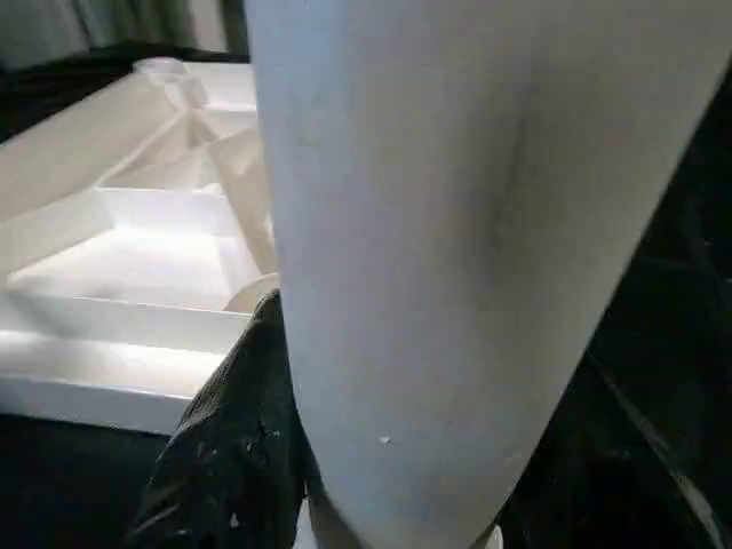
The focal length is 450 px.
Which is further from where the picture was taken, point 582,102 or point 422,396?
point 422,396

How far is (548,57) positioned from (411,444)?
51 mm

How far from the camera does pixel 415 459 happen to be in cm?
6.7

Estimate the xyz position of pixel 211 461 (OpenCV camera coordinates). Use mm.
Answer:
(-20, 24, 59)

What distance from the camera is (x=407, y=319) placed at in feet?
0.17

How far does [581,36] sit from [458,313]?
0.094ft

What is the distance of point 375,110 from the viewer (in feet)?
0.13

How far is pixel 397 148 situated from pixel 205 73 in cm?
59.6

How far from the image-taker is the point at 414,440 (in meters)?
0.06

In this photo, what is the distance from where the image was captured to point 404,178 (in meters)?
0.04

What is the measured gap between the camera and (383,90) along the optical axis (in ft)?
0.13

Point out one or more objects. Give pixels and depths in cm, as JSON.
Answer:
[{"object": "leg", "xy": [458, 229], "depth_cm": 4.5}]

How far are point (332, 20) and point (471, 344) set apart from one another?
37 mm

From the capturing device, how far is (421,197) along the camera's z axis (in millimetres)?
44

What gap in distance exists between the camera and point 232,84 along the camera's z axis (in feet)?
1.80

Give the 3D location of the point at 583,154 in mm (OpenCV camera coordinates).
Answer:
(20, -11, 41)
